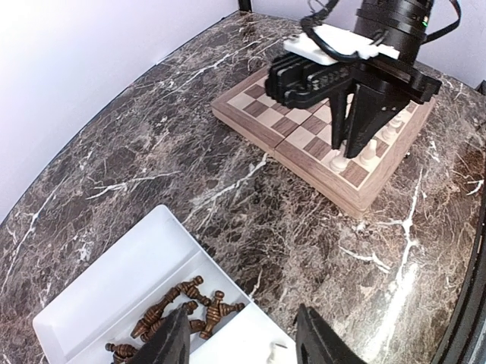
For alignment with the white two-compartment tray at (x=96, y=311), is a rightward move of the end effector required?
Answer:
No
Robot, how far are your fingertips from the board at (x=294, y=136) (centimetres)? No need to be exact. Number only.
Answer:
29
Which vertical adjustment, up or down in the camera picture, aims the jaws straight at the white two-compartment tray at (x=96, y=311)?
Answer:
down
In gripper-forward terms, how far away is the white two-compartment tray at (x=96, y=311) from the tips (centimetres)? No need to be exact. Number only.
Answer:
13
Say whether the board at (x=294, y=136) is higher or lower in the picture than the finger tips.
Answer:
Higher
